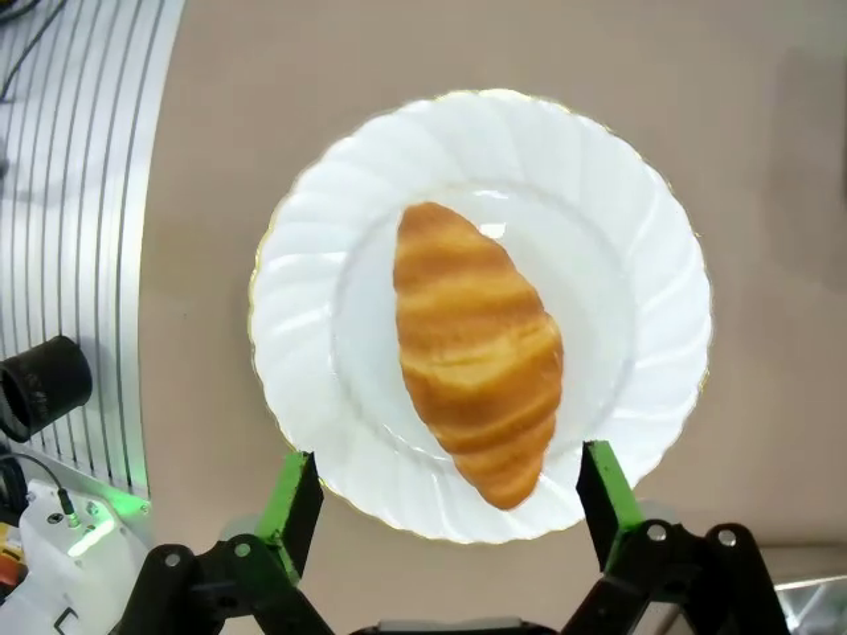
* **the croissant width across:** 6.8 cm
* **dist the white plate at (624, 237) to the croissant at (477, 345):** 8.7 cm
